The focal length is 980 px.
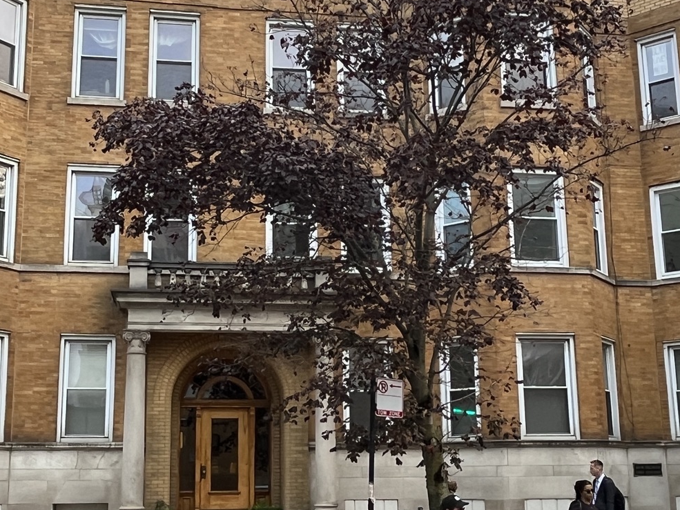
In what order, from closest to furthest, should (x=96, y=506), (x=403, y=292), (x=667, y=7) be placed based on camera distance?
(x=403, y=292) < (x=96, y=506) < (x=667, y=7)

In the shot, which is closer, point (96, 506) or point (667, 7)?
point (96, 506)

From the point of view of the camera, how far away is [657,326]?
19883 millimetres

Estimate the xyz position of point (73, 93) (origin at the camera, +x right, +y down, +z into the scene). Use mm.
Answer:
(-5211, -3158, 19057)

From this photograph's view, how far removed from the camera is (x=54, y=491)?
17250 mm

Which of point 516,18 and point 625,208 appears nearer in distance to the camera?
point 516,18

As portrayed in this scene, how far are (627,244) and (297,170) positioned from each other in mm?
11325

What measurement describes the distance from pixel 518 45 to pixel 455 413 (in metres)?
5.69

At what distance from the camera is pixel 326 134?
571 inches

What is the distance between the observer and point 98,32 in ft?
63.9

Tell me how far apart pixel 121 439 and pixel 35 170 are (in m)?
5.36

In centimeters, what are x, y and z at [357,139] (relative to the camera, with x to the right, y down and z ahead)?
(21, -141, 1204)

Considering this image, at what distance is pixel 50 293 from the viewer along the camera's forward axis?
18082 millimetres

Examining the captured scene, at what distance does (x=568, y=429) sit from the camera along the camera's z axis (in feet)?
61.3

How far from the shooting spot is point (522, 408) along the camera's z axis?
18505 millimetres

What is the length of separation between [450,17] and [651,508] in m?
11.6

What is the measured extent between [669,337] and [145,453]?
10485mm

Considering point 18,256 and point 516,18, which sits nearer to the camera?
point 516,18

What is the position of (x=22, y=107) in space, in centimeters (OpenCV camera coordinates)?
(-610, -284, 1868)

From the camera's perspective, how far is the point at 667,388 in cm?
1964

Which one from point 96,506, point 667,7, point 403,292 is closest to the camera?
point 403,292

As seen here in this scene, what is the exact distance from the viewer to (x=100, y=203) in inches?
733

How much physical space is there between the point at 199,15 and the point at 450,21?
30.2ft
